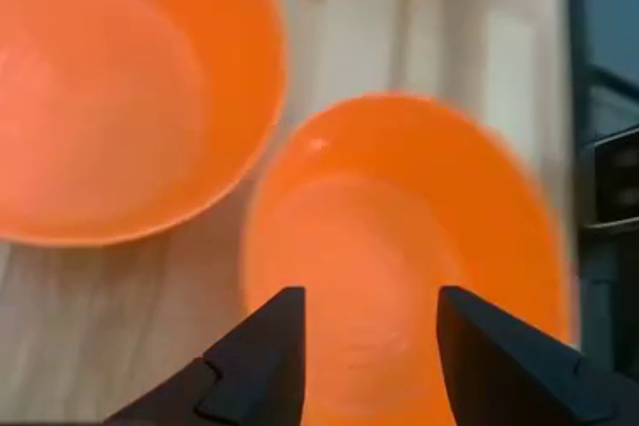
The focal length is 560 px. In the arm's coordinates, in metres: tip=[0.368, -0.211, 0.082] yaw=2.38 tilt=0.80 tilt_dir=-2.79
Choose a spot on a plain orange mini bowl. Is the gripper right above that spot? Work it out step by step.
Plain orange mini bowl: pixel (31, 60)
Going straight down, the gripper lands at: (249, 358)
Offset right in the picture ~ -0.079 m
Offset up in the picture ~ 0.087 m
Picture right, in the arm's axes = (cos(yaw), sin(yaw)) = (cos(2.38), sin(2.38)) = (-0.724, 0.690)
Picture up, in the arm's axes = (-sin(yaw), cos(yaw)) = (-0.690, -0.724)
Move = offset right * picture right + offset up * picture up = -0.079 * (-0.724, 0.690) + 0.087 * (-0.690, -0.724) = (-0.003, -0.117) m
Target = tip + move = (0.368, -0.211) + (-0.003, -0.117) = (0.365, -0.328) m
Length of the move = sqrt((-0.003)**2 + (-0.117)**2) = 0.117 m
Lined up (within 0.02 m)? 0.117 >= 0.02, so no
